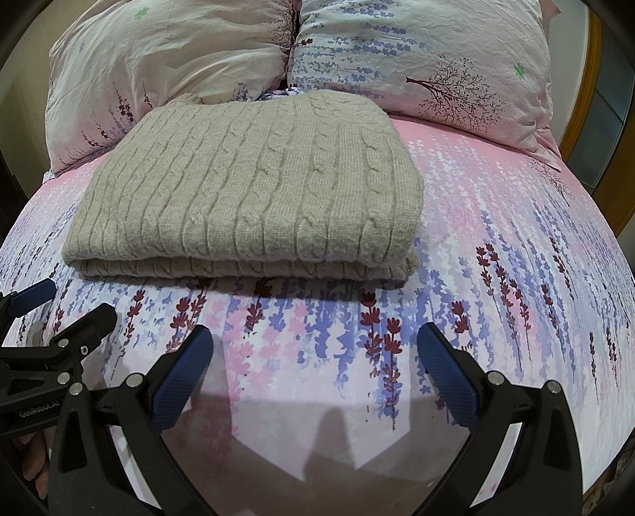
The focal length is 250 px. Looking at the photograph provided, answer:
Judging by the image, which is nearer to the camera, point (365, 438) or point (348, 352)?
point (365, 438)

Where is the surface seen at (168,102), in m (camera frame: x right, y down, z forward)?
(-0.201, -0.209, 0.238)

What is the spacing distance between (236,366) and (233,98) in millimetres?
302

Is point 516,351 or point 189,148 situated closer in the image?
point 516,351

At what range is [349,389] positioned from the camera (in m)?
0.097

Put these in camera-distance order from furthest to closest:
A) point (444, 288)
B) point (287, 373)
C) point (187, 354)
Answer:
point (444, 288) → point (287, 373) → point (187, 354)

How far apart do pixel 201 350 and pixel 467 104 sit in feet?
1.178

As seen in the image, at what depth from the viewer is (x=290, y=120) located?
15.0 centimetres

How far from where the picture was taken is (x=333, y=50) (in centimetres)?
21.8

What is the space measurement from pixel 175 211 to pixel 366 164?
0.098 meters

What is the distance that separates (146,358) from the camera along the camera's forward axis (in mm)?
100

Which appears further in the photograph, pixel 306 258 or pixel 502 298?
pixel 502 298

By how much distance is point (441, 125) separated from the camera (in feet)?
0.886

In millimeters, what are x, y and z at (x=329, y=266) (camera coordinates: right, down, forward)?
(6, 4, 116)

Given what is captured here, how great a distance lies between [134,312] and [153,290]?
0.063ft

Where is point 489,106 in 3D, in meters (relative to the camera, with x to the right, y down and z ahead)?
(0.224, -0.197, 0.214)

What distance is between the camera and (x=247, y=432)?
0.274 ft

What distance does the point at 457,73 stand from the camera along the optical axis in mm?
198

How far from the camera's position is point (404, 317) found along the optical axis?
118 millimetres

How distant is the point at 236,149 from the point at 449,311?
0.151 meters

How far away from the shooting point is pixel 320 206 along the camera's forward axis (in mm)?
99

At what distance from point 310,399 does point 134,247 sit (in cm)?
11.5

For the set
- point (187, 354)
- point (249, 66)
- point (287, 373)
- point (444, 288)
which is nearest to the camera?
point (187, 354)
